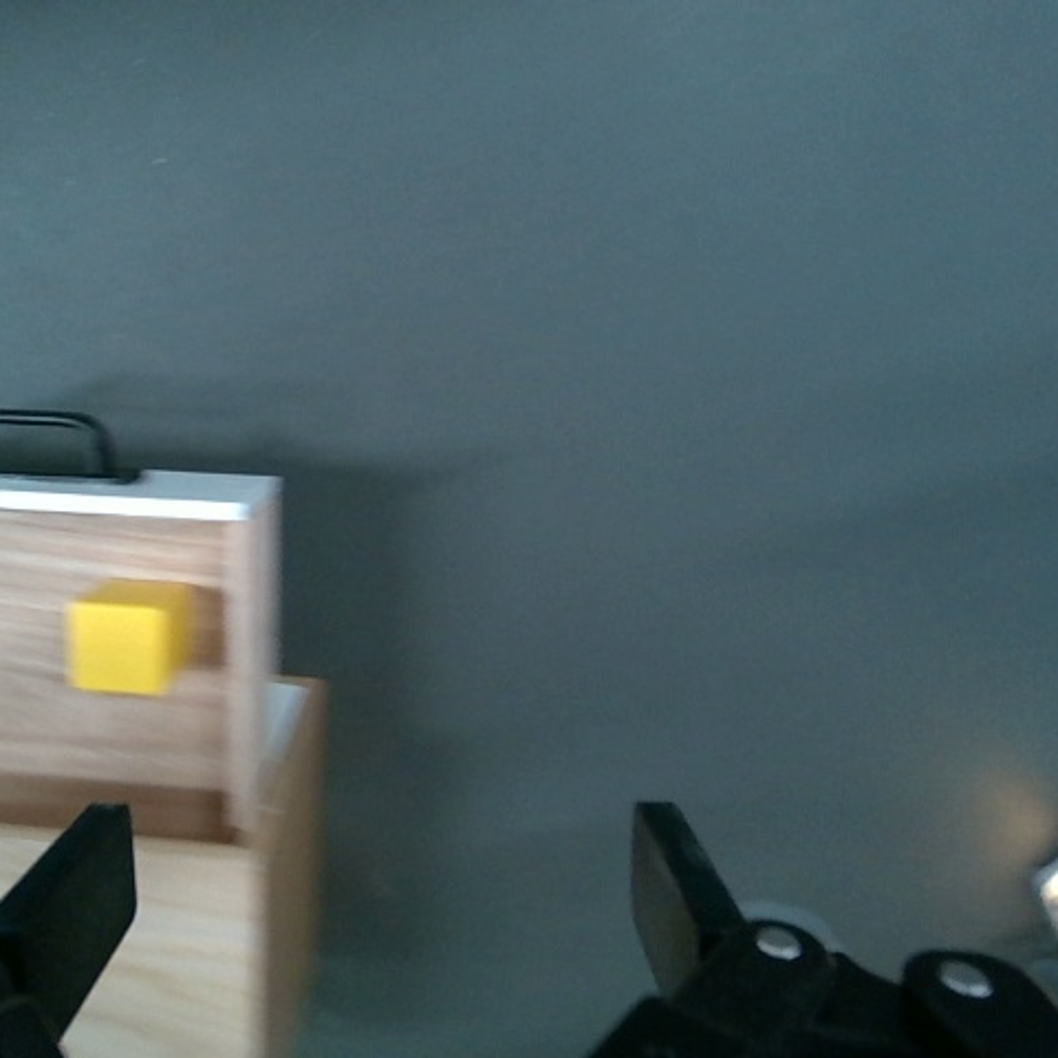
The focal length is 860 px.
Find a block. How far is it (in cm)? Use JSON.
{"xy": [131, 629], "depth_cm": 45.0}
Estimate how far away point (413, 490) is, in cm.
58.6
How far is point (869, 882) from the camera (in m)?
0.673
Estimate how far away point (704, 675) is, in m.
0.622
